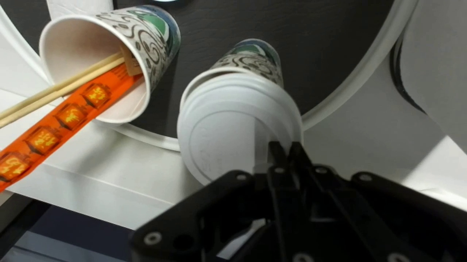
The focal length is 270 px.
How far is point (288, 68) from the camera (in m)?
0.295
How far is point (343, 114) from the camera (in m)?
0.337
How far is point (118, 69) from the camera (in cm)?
24.4
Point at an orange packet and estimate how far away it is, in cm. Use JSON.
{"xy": [69, 118], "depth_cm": 21.6}
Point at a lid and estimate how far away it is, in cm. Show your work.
Pixel: (226, 134)
Edges: (181, 155), (285, 92)
Size in pixels = sqrt((285 - 181)^2 + (155 - 92)^2) = 122 px
Physical size ≈ 8.4 cm
Distance from the camera = focal length * physical size / size in pixels = 270 * 8.4 / 122 = 18.6 cm
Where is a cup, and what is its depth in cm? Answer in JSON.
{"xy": [255, 60], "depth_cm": 21.4}
